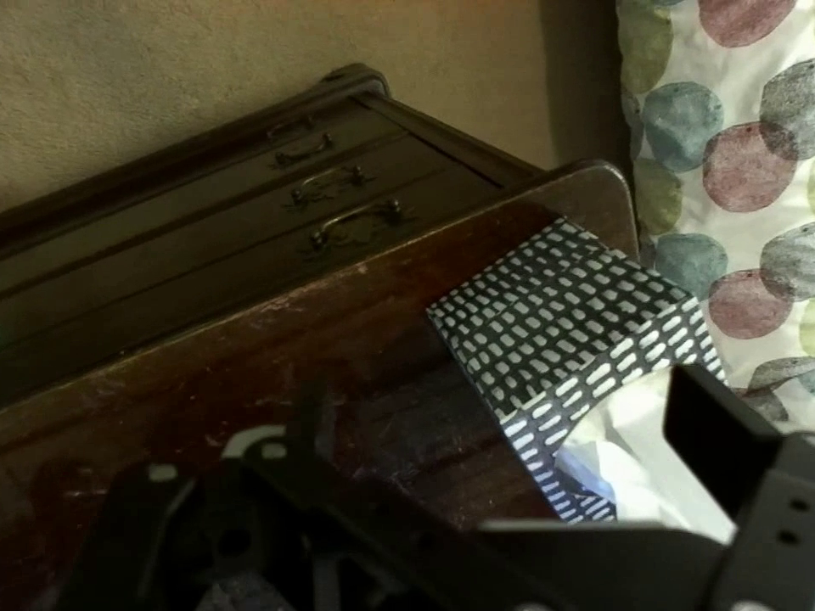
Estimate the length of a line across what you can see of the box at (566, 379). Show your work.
Real span ≈ 10.9 cm
Edge pixels: (499, 426), (689, 295)
Span in pixels = √((689 - 499)² + (426 - 295)²) = 231 px
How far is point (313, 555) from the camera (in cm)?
9.8
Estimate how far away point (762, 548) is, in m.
0.085
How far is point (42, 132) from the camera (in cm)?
103.6
